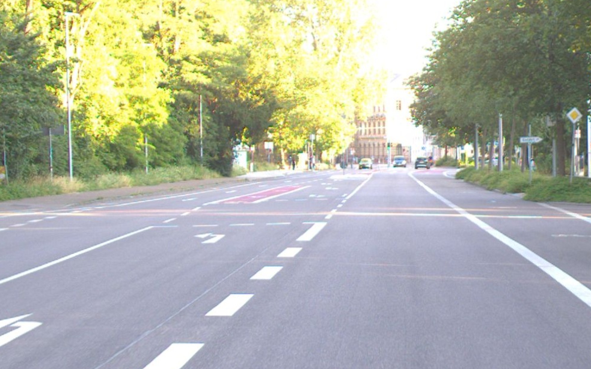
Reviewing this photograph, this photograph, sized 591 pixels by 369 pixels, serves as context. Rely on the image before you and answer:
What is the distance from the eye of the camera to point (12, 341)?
1769 cm

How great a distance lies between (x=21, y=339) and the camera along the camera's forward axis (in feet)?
58.4

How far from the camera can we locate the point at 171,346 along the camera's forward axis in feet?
54.5

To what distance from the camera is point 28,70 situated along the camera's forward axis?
7481cm

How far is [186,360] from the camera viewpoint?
15454 mm

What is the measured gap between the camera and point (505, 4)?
228ft

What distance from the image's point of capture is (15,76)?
247 ft

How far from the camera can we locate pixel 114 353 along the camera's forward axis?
1608cm

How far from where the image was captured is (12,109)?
7388cm
